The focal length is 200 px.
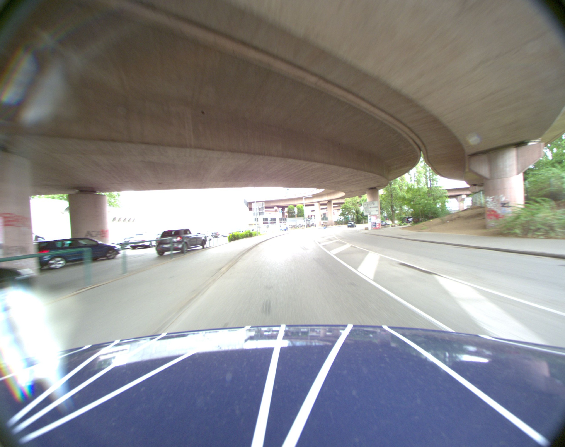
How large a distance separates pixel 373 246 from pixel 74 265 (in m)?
18.2

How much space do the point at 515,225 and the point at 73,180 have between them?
26357mm

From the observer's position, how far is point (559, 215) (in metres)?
11.6

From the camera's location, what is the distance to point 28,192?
7718mm

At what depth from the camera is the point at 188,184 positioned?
15.0 m

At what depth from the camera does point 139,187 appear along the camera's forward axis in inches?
561

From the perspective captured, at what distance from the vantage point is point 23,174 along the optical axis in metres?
7.55

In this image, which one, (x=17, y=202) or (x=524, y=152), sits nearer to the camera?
(x=17, y=202)

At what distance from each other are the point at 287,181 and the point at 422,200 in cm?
2331

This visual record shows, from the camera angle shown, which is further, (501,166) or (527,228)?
(501,166)

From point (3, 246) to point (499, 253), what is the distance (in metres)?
19.5

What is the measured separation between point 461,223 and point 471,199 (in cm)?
1885

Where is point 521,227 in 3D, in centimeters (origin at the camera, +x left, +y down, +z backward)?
(-1469, 12, -1227)

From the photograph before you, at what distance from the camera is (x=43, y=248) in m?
9.68

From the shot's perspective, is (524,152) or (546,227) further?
(524,152)

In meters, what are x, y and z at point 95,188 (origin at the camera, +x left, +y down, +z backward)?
(12.55, -2.49, -13.26)

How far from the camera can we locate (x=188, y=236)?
12.3 m

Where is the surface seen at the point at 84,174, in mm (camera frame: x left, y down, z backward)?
(10787, -2765, -10729)

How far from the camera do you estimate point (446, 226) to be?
21015mm

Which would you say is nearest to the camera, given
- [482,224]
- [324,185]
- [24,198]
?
[24,198]

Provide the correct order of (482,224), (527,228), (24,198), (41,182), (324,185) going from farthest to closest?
(324,185) > (482,224) > (527,228) > (41,182) > (24,198)

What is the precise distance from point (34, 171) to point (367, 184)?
31550 millimetres

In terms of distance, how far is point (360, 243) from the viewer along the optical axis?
15.2 meters
